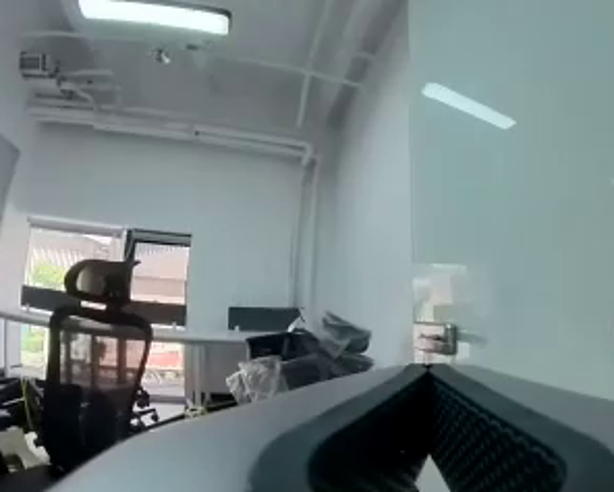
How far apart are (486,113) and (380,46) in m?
2.645

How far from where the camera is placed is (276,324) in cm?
351.5

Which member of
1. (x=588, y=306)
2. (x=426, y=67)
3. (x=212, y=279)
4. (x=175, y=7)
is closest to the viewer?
(x=588, y=306)

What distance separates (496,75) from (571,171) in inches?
12.48

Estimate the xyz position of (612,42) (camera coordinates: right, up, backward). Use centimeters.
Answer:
(44.6, 32.6, -26.5)

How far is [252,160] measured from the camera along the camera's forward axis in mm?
3931

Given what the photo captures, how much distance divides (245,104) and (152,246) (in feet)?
6.523

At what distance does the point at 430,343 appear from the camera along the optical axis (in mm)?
692

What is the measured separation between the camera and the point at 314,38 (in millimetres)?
2653

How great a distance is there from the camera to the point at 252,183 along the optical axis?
3.902 meters

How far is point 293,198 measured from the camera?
3.942 meters

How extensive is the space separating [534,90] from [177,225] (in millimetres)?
3844

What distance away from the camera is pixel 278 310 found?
3.561 m

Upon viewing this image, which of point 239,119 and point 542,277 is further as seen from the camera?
point 239,119

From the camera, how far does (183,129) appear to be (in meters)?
3.593

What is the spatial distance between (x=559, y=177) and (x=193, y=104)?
4.164 meters

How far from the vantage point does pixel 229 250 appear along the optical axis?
3776 millimetres

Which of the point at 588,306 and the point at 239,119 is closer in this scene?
the point at 588,306

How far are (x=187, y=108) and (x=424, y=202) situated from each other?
378.2 centimetres

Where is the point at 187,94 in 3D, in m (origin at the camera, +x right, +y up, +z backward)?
(-1.558, 1.790, -3.771)

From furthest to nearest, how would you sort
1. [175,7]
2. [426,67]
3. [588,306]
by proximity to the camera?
1. [175,7]
2. [426,67]
3. [588,306]

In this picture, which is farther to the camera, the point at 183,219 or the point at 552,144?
the point at 183,219

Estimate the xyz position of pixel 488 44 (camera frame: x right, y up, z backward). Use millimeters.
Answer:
(397, 488, -563)
